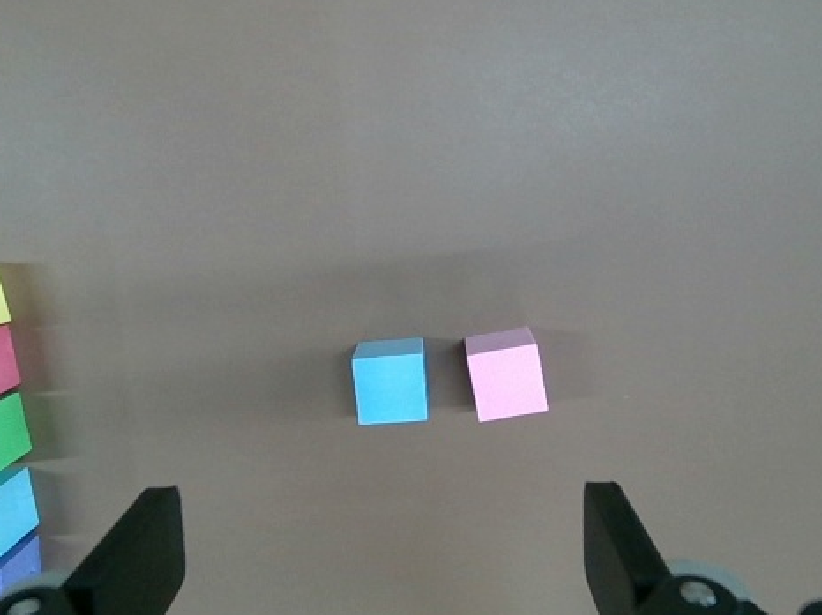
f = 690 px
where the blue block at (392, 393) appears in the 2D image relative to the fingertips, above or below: above
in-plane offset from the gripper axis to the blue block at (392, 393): 17 mm to the left / 115 mm down
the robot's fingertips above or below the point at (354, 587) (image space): above
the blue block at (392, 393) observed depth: 590 mm
